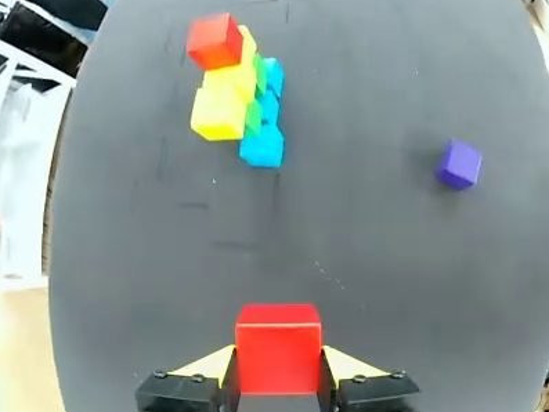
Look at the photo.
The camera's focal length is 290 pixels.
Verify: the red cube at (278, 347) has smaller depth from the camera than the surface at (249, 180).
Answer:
Yes
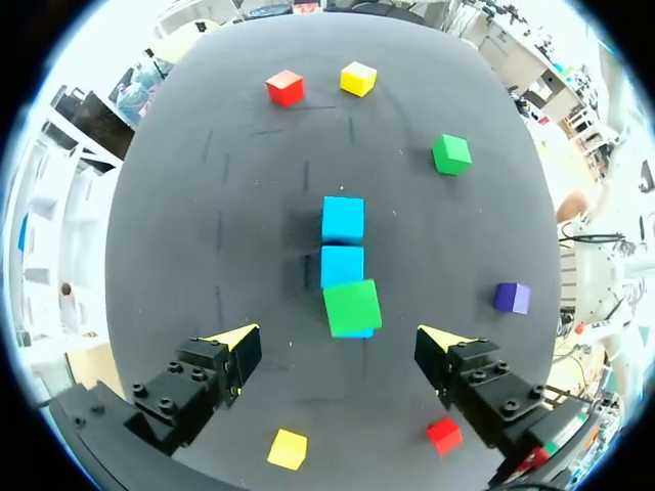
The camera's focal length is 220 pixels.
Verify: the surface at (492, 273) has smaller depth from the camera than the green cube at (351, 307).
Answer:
No
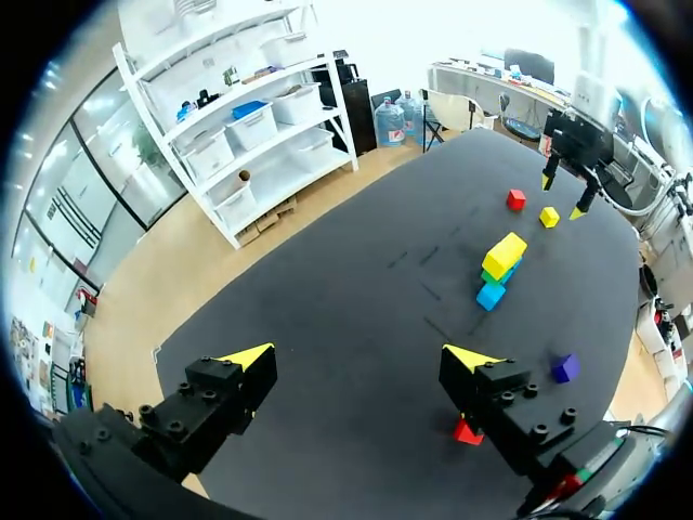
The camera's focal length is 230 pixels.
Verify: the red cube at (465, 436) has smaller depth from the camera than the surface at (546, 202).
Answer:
Yes
